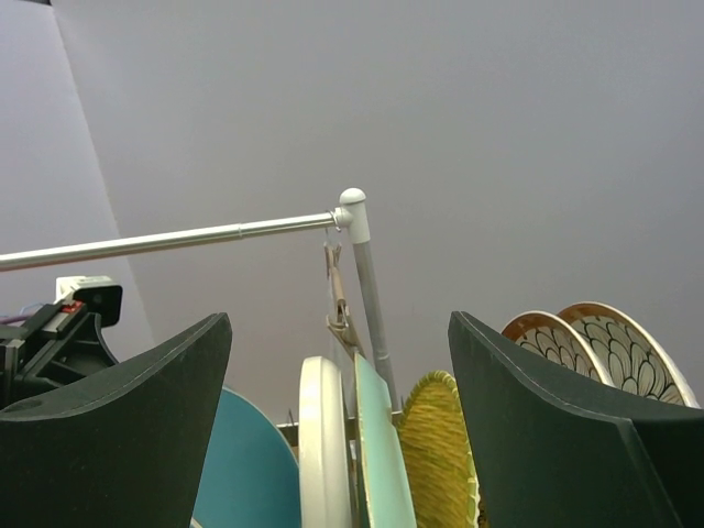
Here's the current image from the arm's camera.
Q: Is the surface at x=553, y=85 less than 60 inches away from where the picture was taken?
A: yep
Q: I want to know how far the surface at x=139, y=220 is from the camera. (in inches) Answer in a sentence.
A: Looking through the camera, the surface at x=139, y=220 is about 36.4 inches away.
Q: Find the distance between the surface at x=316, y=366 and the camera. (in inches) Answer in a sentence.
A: The camera sees the surface at x=316, y=366 at a depth of 12.2 inches.
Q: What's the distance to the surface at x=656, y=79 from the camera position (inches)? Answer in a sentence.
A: From the lens, the surface at x=656, y=79 is about 21.3 inches away.
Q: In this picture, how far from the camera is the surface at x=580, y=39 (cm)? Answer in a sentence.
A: The estimated depth of the surface at x=580, y=39 from the camera is 55.6 centimeters.
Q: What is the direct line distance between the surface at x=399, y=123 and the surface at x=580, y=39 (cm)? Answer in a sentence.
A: Measured point to point, the surface at x=399, y=123 and the surface at x=580, y=39 are 26.4 centimeters apart.
